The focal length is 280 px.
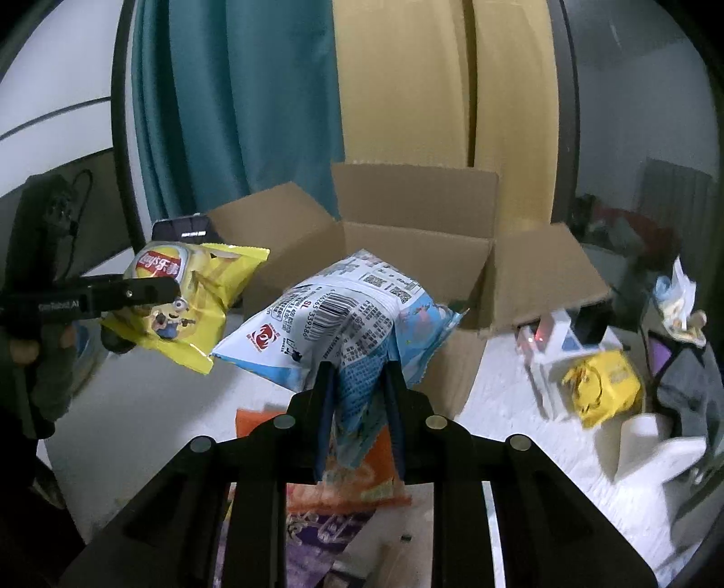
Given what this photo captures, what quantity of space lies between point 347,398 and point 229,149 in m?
0.517

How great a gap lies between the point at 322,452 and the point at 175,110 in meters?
0.696

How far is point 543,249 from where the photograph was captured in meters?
0.277

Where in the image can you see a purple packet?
(311, 533)

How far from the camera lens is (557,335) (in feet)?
0.959

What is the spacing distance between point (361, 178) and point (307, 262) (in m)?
0.158

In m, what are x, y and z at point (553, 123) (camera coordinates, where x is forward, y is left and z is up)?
(0.232, -0.241, 0.212)

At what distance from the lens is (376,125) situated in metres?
0.355

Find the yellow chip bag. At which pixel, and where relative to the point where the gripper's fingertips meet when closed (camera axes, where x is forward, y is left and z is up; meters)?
(190, 294), offset (0.046, 0.122, 0.037)

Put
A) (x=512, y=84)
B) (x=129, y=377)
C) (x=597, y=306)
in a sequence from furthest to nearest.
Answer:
(x=129, y=377)
(x=597, y=306)
(x=512, y=84)

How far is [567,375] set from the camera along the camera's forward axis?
0.792ft

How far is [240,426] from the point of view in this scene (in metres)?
0.223

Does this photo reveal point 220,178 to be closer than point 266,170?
No

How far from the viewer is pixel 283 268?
1.216ft

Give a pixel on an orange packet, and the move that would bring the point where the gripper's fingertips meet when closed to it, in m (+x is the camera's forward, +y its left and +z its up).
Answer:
[356, 478], offset (0.070, 0.003, -0.119)

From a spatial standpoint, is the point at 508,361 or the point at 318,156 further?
the point at 318,156

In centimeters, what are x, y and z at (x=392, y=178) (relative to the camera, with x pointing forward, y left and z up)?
(39.4, -5.1, 17.7)

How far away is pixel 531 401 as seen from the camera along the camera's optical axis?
0.279 metres

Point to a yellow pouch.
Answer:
(601, 389)

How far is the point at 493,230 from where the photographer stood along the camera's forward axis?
14.89 inches

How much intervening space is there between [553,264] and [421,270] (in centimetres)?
24.5
